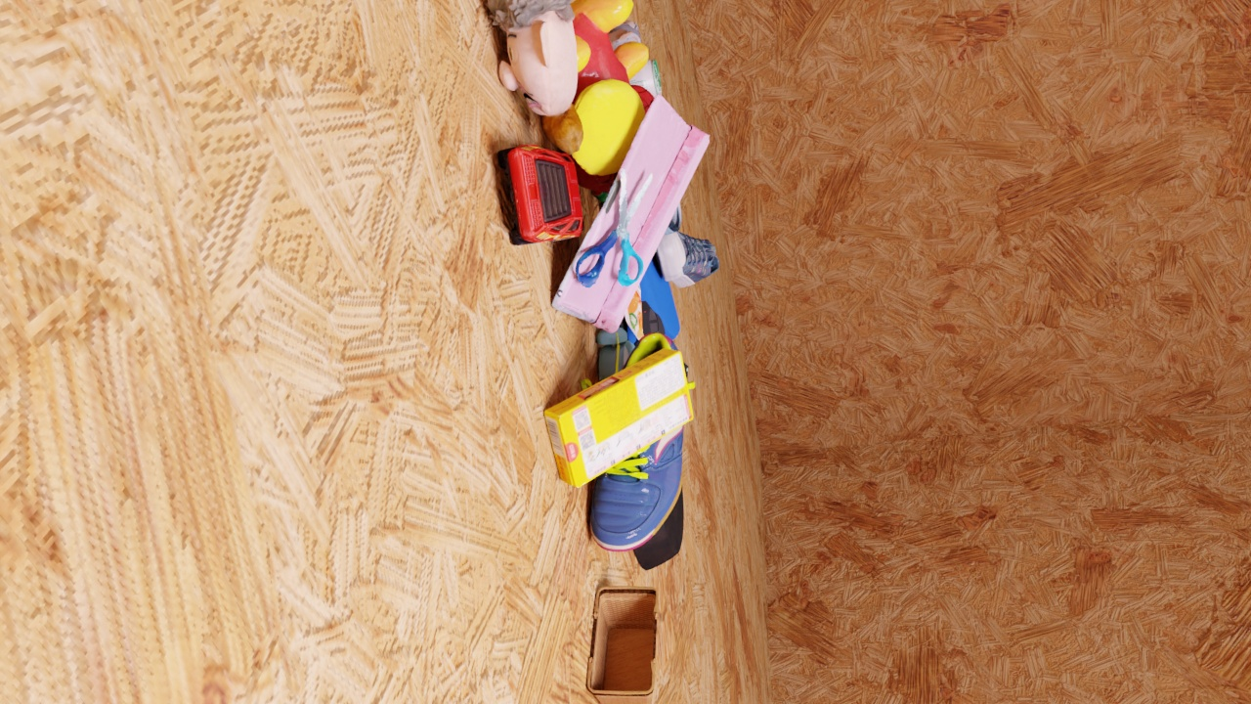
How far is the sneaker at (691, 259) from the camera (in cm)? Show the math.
Edges: (658, 259), (718, 259)
True span parallel to the image plane ≈ 8.8 cm
Span in pixels = 718 - 658 = 60 px
Focal length ≈ 900 px
Distance from the camera = focal length * true span / span in pixels = 900 * 8.8 / 60 = 132.0 cm
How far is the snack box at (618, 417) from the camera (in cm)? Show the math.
Edges: (554, 458), (692, 384)
True span parallel to the image plane ≈ 14.7 cm
Span in pixels = sqrt((692 - 554)^2 + (458 - 384)^2) = 157 px
Distance from the camera = focal length * true span / span in pixels = 900 * 14.7 / 157 = 84.3 cm
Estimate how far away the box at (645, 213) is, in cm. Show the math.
Edges: (683, 118), (582, 320)
True span parallel to the image plane ≈ 23.4 cm
Span in pixels = sqrt((683 - 582)^2 + (320 - 118)^2) = 226 px
Distance from the camera = focal length * true span / span in pixels = 900 * 23.4 / 226 = 93.2 cm
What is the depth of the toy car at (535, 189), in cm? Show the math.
Edges: (533, 145), (533, 243)
True span parallel to the image plane ≈ 8.8 cm
Span in pixels = 243 - 145 = 98 px
Distance from the camera = focal length * true span / span in pixels = 900 * 8.8 / 98 = 80.8 cm
